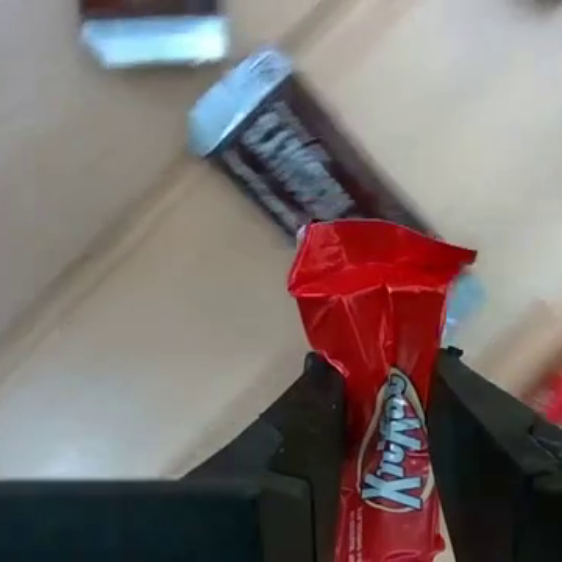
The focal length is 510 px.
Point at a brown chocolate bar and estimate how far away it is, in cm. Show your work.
Location: (138, 32)
Edges: (81, 34), (227, 34)
Size in pixels = 227 − 81 = 146 px
True size ≈ 3.3 cm
Distance = focal length × true size / size in pixels = 510 × 3.3 / 146 = 11.5 cm
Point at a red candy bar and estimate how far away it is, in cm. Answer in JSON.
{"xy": [373, 272], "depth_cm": 9.7}
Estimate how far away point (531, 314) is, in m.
0.157
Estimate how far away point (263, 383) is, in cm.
14.5
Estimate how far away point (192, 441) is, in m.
0.145
